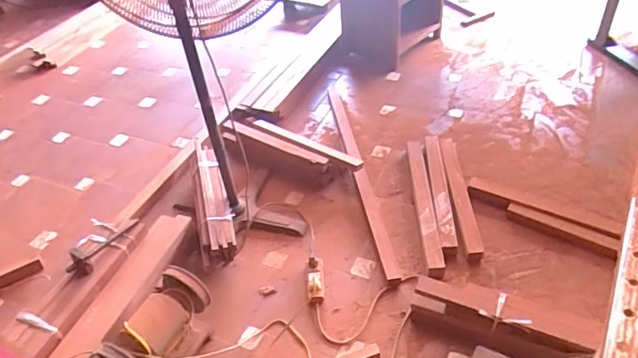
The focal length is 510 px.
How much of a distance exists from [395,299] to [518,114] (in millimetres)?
1280

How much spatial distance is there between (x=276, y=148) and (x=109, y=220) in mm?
674

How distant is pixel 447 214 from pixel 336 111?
888 millimetres

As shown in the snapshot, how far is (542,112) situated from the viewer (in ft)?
7.964

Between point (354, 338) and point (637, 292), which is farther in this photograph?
point (354, 338)

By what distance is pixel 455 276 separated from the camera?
166.7 centimetres

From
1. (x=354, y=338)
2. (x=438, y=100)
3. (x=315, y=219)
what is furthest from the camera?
(x=438, y=100)

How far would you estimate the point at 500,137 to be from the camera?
2.250 meters

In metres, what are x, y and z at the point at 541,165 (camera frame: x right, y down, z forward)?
(0.925, -0.055, 2.101)

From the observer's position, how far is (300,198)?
2.013m

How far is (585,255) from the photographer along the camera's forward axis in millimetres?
1717

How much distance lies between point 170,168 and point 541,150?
5.212 ft

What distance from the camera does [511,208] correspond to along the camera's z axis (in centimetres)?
188.8

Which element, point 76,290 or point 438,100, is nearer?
point 76,290

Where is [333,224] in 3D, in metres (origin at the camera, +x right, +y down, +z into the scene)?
(0.056, 0.172, 1.906)

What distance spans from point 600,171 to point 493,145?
428 mm

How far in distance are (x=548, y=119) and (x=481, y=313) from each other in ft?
4.289

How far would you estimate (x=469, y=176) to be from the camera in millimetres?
2025

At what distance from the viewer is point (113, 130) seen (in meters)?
2.564

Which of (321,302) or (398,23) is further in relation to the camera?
(398,23)

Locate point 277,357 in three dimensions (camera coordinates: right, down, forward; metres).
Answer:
(-0.125, 0.538, 1.520)

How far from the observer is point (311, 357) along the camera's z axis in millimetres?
1513

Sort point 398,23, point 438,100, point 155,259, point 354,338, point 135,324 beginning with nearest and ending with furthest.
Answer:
point 135,324, point 354,338, point 155,259, point 438,100, point 398,23
